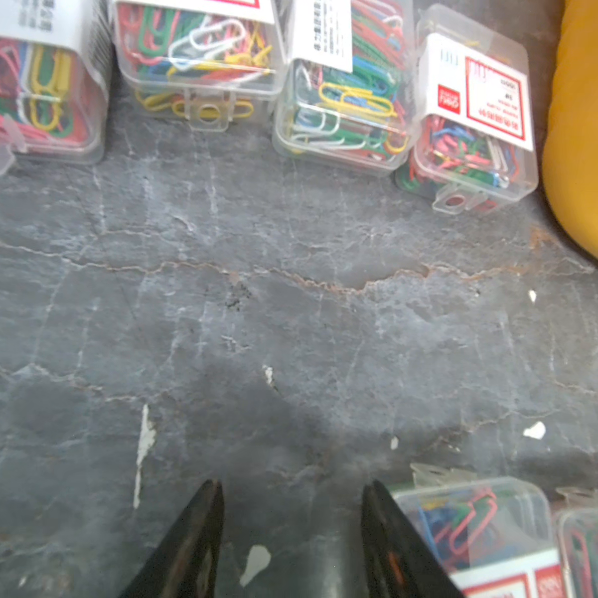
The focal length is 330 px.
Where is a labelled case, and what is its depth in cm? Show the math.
Pixel: (203, 65)
Edge pixels: (118, 64), (285, 69)
Apparent span = sqrt((285 - 118)^2 + (69 - 64)^2) = 167 px
Physical span ≈ 5.1 cm
Depth = focal length * physical span / apparent span = 330 * 5.1 / 167 = 10.1 cm
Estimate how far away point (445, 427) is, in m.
0.124
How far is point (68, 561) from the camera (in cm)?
8.6
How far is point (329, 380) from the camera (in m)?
0.116
